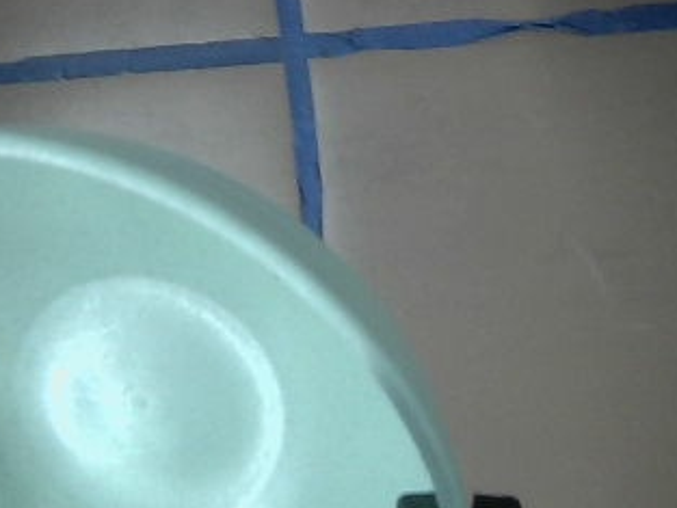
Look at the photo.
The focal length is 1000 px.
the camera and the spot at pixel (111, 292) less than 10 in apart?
yes
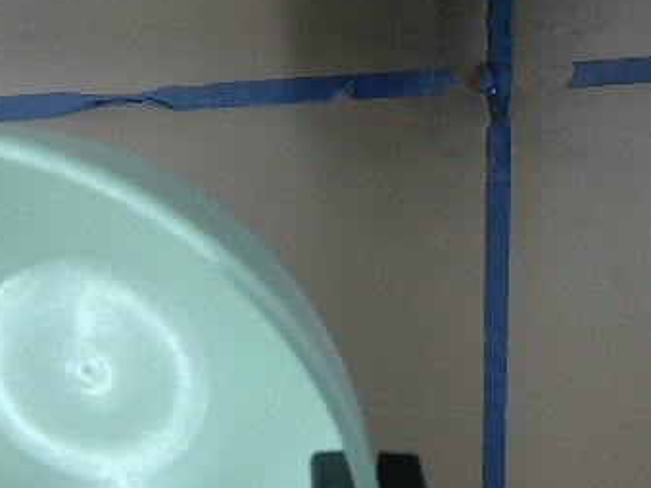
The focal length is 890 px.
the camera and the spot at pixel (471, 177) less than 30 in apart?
yes
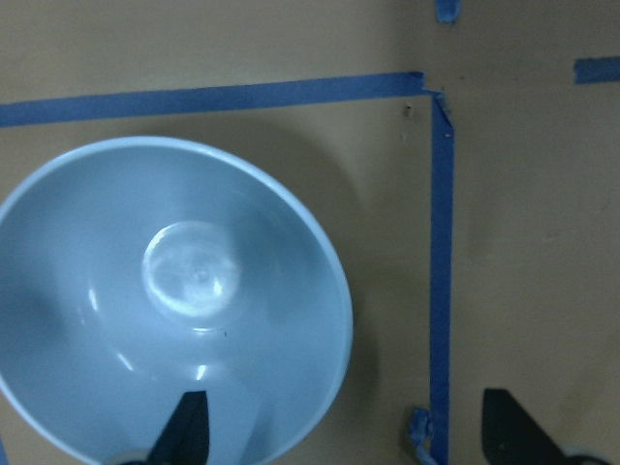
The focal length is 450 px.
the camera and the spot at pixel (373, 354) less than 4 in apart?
no
